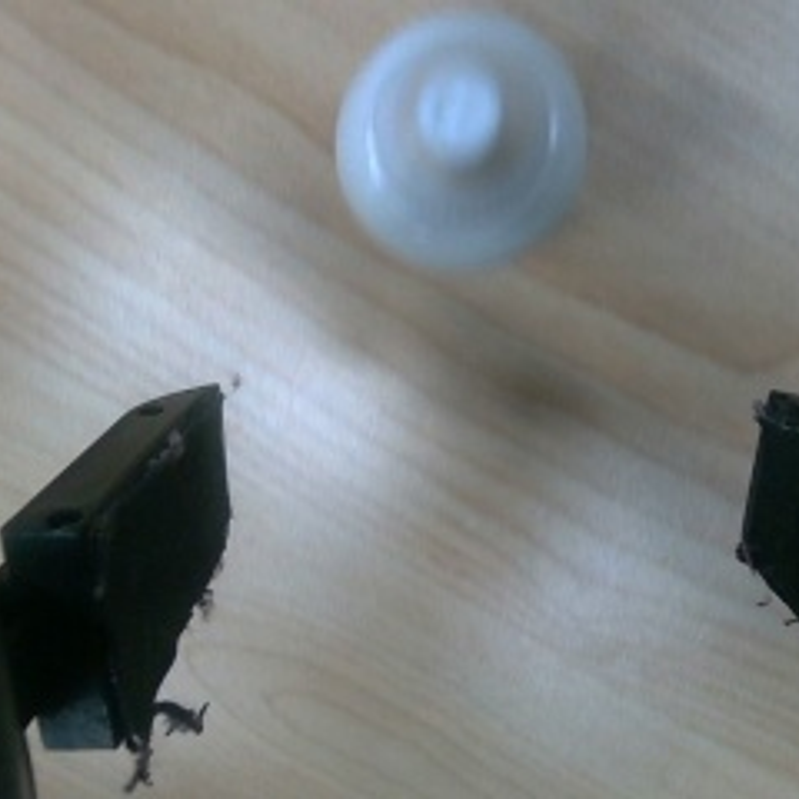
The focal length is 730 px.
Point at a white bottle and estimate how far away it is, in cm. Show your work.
Location: (461, 124)
Opposite edges: (337, 139), (584, 139)
Size in the image = 584 - 337 = 247 px
Real size ≈ 4.6 cm
Distance from the camera = focal length * real size / size in the image = 730 * 4.6 / 247 = 13.6 cm
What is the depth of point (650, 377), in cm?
14.3
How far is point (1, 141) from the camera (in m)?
0.14
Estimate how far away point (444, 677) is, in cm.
16.3
